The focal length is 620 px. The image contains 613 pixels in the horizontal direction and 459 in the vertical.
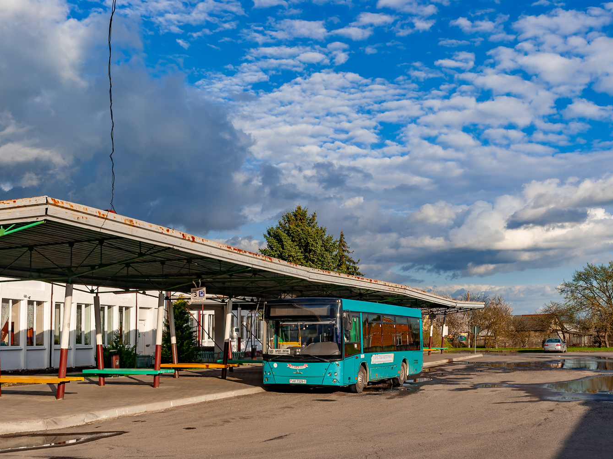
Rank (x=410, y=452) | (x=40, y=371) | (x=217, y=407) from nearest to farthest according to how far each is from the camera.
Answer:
(x=410, y=452) → (x=217, y=407) → (x=40, y=371)

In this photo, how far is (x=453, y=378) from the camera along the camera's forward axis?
959 inches

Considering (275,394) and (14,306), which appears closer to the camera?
(275,394)

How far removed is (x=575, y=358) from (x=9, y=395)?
3855 centimetres

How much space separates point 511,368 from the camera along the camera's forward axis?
3185 cm

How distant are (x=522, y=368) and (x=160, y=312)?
19.9 metres

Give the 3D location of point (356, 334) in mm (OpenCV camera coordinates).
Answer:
(1515, 3162, 18657)

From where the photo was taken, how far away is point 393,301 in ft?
135

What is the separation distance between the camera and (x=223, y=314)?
36.0 metres

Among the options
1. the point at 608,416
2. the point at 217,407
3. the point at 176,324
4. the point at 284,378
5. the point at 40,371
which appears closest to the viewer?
the point at 608,416

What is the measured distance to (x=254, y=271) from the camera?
70.0ft

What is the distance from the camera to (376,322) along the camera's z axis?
20171 millimetres

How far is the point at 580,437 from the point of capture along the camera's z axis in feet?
32.2

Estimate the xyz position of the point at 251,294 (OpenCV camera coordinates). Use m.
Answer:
(-2.50, 2.97, 28.38)

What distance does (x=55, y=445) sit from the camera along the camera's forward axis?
9837mm

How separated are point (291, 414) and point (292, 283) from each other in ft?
41.1

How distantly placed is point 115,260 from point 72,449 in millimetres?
10182

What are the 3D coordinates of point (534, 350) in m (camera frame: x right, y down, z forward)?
(23.56, 12.53, 63.47)

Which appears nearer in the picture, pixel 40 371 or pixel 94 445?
pixel 94 445

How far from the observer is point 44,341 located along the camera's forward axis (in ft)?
89.5

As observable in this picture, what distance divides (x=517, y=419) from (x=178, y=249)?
28.9 ft

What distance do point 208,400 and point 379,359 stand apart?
6138 mm

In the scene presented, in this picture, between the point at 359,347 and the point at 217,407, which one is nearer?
the point at 217,407
